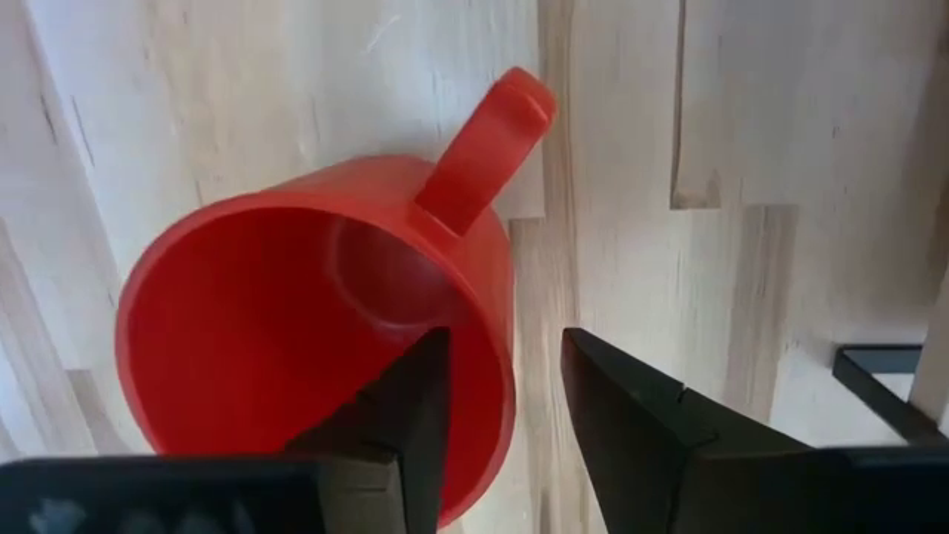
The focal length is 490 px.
How far should the end effector advance along its axis to be level with the red mug located at (x=294, y=282)? I need it in centimeters.
=> 5.6 cm
Lateral offset direction of the red mug located at (x=294, y=282) relative to the TCP: left or right?
=> left
